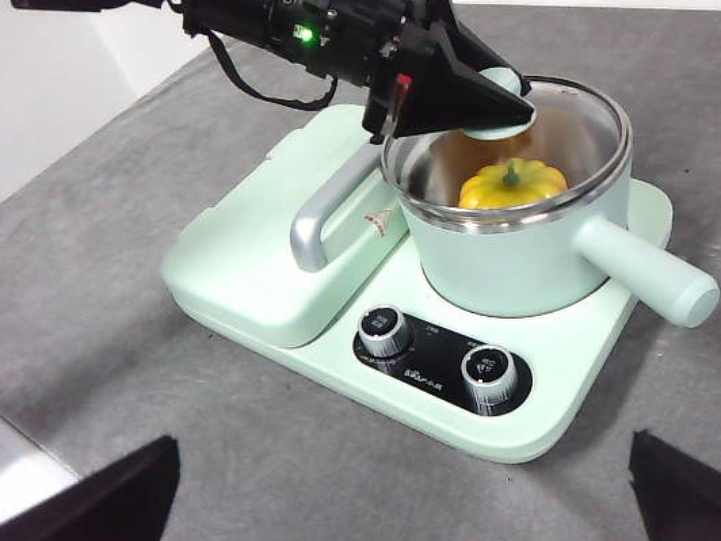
Question: Is the robot's tool lined up with the steamer located at <530, 263>, allowing 5 centimeters of error? Yes or no?
Answer: no

Question: Are my fingertips within 74 centimeters of the yellow pumpkin located at <512, 186>? Yes or no?
Answer: yes

Question: The lid located at <584, 119>: how far above or below the gripper axis, as the wrist camera sees it? [centimetres] No need to be exact.
Answer: 4 centimeters up in the tool frame.

Question: Does the lid located at <584, 119> appear on the right-hand side relative to the gripper? Yes or no?
Answer: yes

Question: What's the depth of the lid located at <584, 119> in this frame? [centimetres] No need to be exact.
Answer: Roughly 42 centimeters from the viewpoint.

Question: Give me the range from the camera to the steamer located at <530, 263>. [centimetres] No need to be exact.
Answer: Its depth is about 38 centimeters.

